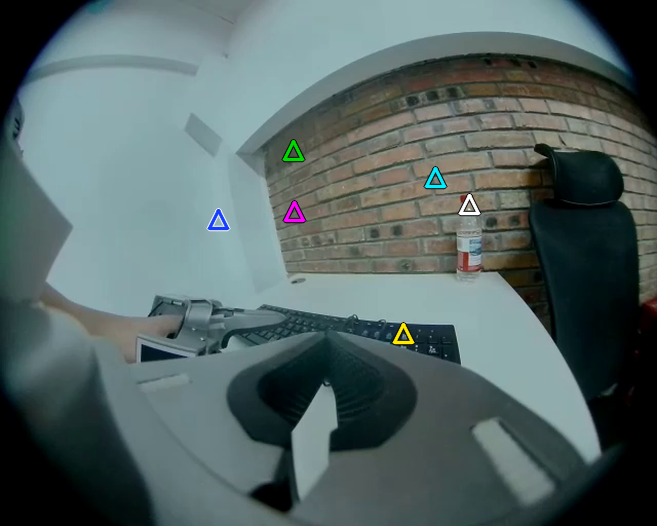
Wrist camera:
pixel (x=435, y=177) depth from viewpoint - 41 centimeters
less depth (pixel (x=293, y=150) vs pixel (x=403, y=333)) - pixel (x=403, y=333)
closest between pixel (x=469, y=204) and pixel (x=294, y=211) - pixel (x=469, y=204)
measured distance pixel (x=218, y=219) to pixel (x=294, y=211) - 43 centimeters
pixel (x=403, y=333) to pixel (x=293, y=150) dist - 86 centimeters
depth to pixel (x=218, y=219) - 73 centimeters
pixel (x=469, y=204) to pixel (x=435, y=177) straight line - 15 centimeters
